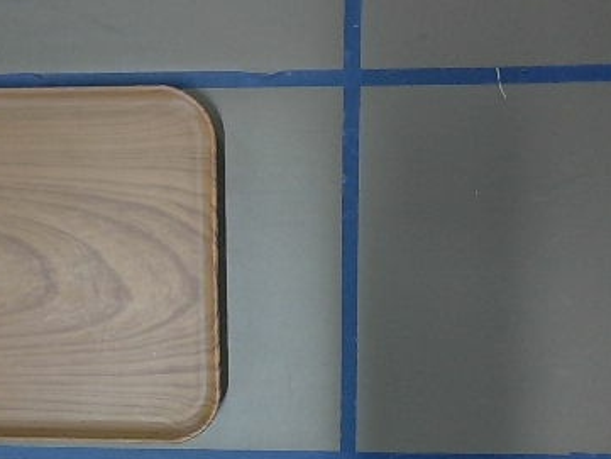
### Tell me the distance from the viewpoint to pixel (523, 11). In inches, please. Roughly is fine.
roughly 18 in

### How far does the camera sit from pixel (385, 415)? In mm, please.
roughly 499 mm

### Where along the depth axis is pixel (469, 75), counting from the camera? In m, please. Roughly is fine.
roughly 0.47 m

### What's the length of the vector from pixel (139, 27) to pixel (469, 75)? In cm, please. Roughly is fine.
roughly 20 cm

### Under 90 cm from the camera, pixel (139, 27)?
yes

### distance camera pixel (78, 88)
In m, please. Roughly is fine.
roughly 0.47 m

